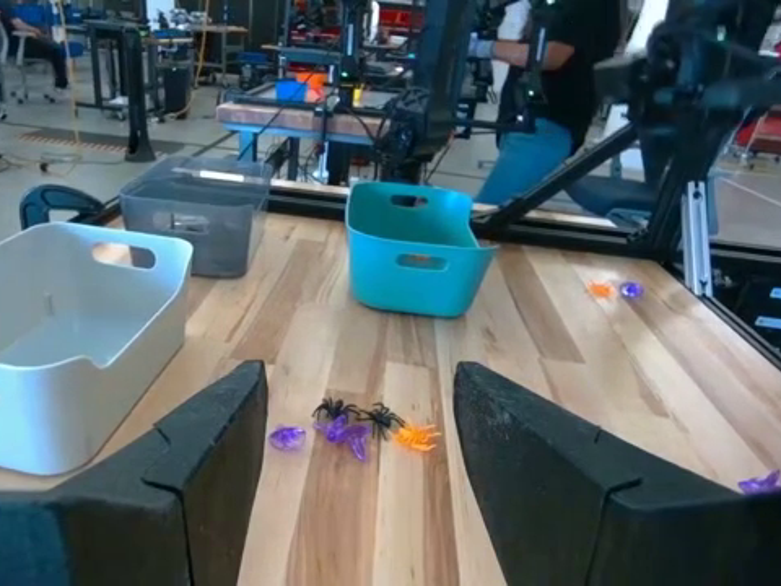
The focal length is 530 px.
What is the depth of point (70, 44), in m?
4.775
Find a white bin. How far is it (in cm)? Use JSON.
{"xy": [15, 350], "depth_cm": 40.5}
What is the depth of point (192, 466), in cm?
6.4
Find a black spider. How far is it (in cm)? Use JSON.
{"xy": [381, 415], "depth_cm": 37.3}
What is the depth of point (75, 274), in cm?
45.3
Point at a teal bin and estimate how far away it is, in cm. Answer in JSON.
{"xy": [420, 261], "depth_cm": 52.0}
